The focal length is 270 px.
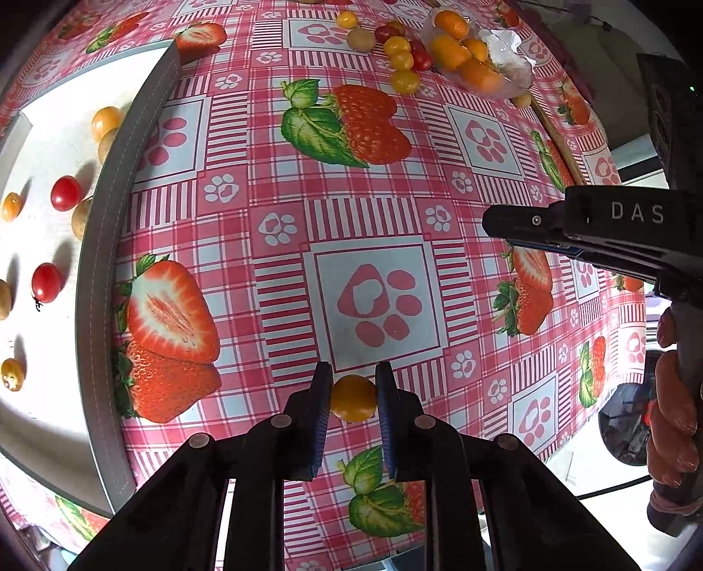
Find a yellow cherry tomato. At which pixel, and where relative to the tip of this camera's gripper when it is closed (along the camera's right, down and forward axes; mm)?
(353, 397), offset (0, 8, -17)

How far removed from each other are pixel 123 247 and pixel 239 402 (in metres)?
0.108

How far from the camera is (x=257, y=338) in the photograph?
128 mm

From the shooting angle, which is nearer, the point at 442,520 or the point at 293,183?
the point at 442,520

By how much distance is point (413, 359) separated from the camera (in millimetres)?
151

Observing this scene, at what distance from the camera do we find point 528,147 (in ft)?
0.677

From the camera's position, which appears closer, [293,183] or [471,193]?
[293,183]

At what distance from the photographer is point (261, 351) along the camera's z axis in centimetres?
12.8

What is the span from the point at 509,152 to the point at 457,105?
6.4 centimetres

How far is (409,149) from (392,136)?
15 mm

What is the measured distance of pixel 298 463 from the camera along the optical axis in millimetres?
65

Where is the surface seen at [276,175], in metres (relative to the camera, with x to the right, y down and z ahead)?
(-0.043, -0.070, 0.136)

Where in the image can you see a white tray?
(100, 272)

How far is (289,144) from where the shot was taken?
139 millimetres

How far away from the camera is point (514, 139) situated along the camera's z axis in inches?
7.89

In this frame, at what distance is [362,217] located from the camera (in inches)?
5.83

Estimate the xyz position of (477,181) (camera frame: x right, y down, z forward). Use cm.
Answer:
(9.3, -9.0, 17.7)

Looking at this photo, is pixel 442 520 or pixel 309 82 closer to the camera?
pixel 442 520

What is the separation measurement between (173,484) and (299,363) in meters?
0.090
